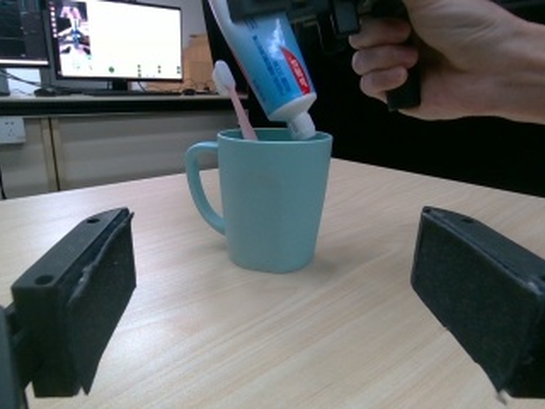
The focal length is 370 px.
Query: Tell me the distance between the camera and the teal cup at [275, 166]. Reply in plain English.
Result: I'd say 24.9 centimeters.
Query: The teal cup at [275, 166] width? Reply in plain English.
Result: Around 11.1 centimeters across.
